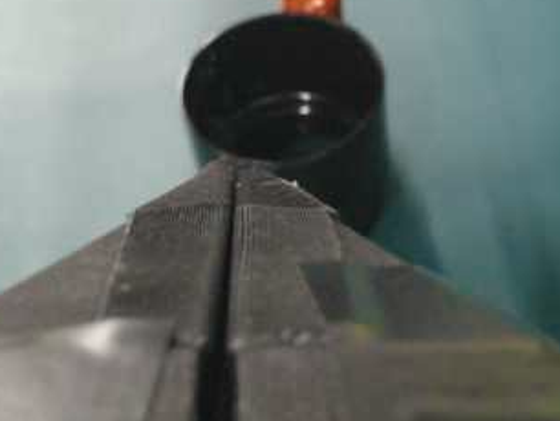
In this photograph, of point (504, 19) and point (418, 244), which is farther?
point (504, 19)

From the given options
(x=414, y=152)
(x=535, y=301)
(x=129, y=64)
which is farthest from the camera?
(x=129, y=64)

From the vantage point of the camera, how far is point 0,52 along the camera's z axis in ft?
1.691

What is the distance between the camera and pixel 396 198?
0.442 m

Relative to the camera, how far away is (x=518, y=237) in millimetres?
424

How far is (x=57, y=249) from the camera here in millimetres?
444

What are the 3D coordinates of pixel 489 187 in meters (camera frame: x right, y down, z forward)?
(0.080, -0.009, 0.440)

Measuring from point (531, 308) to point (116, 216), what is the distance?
0.163 m

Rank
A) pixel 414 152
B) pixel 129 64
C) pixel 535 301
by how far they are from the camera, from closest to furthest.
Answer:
pixel 535 301
pixel 414 152
pixel 129 64

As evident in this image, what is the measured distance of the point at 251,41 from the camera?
42.4cm

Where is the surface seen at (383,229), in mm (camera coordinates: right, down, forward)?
(39, 7, 434)

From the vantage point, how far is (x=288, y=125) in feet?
1.473

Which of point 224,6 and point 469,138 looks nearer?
point 469,138

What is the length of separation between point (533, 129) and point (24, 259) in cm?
20.6

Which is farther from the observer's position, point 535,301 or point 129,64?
point 129,64

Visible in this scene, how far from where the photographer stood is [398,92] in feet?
1.556

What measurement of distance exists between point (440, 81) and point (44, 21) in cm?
18.4

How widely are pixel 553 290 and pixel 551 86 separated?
99 mm

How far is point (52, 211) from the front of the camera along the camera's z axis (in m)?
0.456

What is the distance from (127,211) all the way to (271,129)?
6.5 centimetres

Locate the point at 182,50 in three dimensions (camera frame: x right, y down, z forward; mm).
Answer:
(-43, -70, 503)

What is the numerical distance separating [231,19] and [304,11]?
0.086 m

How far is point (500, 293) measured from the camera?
1.346 feet
